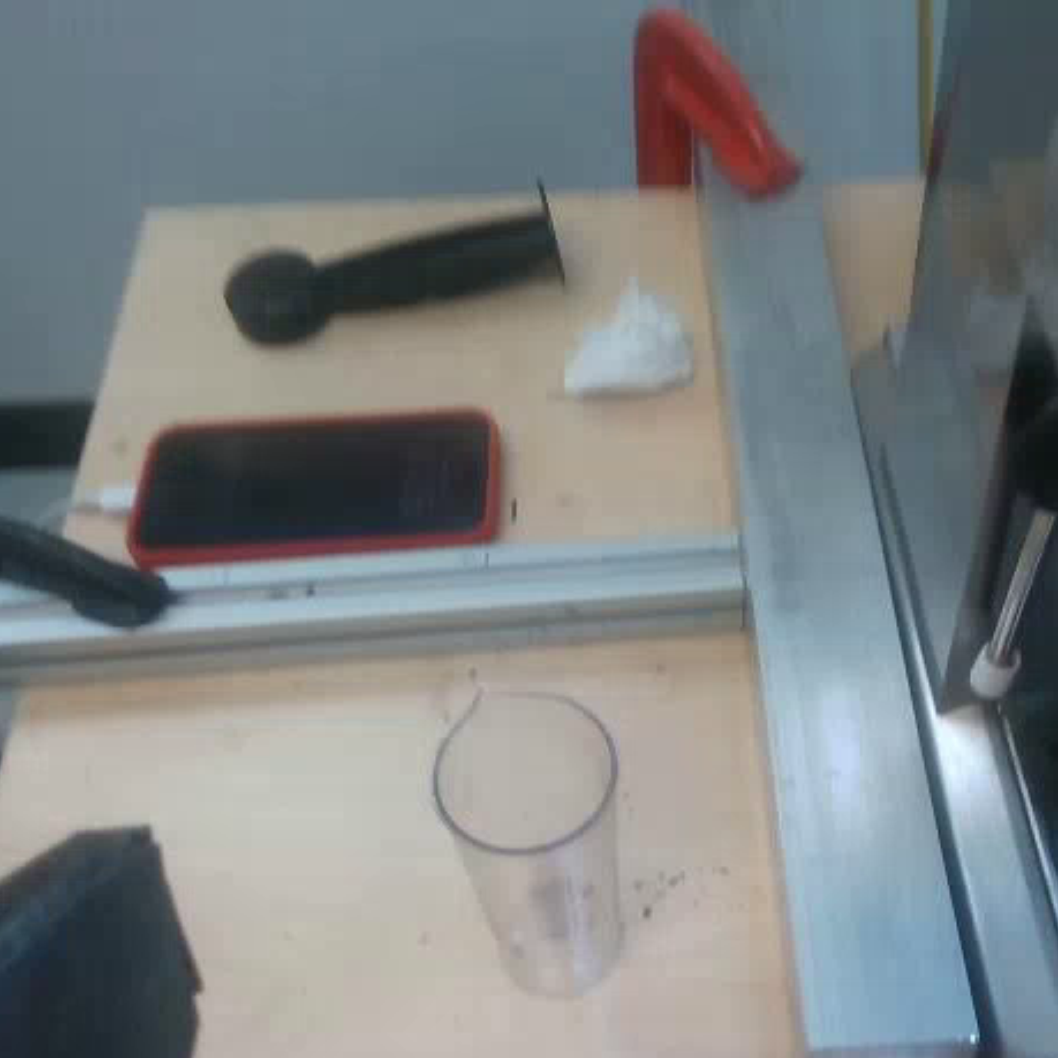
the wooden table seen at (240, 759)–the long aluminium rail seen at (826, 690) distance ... 22.1 cm.
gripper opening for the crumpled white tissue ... 5.0 cm.
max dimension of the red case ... 15.1 cm.
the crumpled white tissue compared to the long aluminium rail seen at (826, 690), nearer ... The long aluminium rail.
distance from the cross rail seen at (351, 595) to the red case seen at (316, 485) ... 7.2 cm.
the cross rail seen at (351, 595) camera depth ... 53.4 cm.
